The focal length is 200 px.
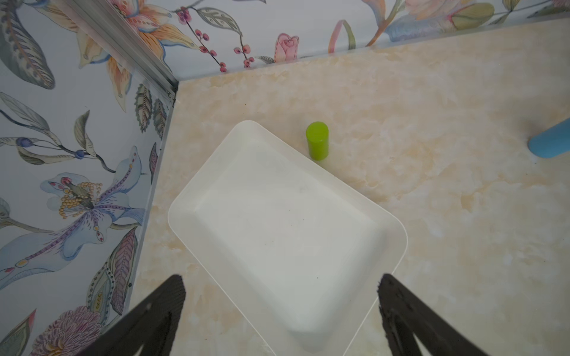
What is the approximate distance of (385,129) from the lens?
303 mm

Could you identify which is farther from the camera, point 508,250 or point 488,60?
point 488,60

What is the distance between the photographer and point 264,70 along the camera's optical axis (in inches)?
15.38

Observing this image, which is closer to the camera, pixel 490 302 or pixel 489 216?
pixel 490 302

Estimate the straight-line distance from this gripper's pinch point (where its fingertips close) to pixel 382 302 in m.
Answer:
0.046

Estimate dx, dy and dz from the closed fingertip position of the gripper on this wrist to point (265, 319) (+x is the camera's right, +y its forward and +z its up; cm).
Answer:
(-2.2, 16.0, -12.5)

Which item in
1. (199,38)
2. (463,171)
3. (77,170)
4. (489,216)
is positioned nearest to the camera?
(489,216)

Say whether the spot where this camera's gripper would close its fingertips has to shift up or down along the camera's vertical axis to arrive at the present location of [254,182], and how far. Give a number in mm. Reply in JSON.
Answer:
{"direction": "up", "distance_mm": 37}

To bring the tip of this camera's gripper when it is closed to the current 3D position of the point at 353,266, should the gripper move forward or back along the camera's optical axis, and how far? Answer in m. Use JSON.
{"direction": "forward", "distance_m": 0.158}

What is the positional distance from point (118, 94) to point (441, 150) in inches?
21.03

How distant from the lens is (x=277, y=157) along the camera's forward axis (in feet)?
1.063

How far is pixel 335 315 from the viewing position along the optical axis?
24.0 centimetres

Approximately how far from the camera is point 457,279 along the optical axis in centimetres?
22.8

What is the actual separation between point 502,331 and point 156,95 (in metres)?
0.642

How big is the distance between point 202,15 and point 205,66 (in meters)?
0.104

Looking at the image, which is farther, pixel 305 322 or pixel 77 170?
pixel 77 170

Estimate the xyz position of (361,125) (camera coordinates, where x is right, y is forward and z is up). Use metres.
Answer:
(0.124, 0.314, 0.070)

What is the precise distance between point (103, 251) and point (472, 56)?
2.157 ft

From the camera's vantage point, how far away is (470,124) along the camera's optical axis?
0.919ft

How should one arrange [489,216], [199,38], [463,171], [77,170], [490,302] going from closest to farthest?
1. [490,302]
2. [489,216]
3. [463,171]
4. [77,170]
5. [199,38]

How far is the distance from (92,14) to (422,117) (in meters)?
0.524

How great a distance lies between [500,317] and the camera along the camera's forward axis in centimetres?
21.1

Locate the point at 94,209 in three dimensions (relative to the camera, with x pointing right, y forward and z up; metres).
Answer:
(-0.297, 0.316, -0.053)

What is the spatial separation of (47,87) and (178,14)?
0.213 m

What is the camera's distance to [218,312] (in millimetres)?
269

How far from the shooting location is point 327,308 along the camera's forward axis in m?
0.244

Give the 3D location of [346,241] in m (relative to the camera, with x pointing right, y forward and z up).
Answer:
(0.085, 0.263, -0.085)
